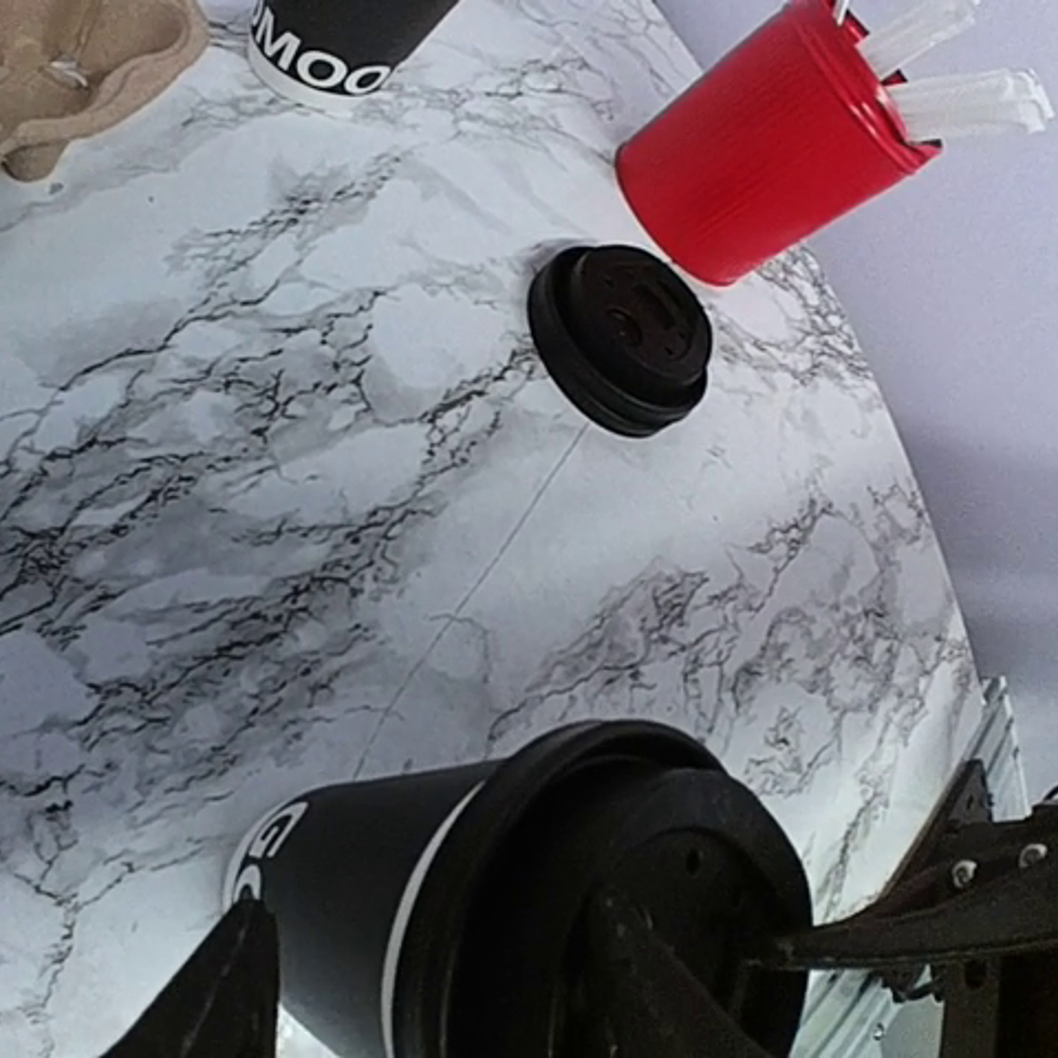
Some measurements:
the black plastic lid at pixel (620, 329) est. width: 9 centimeters
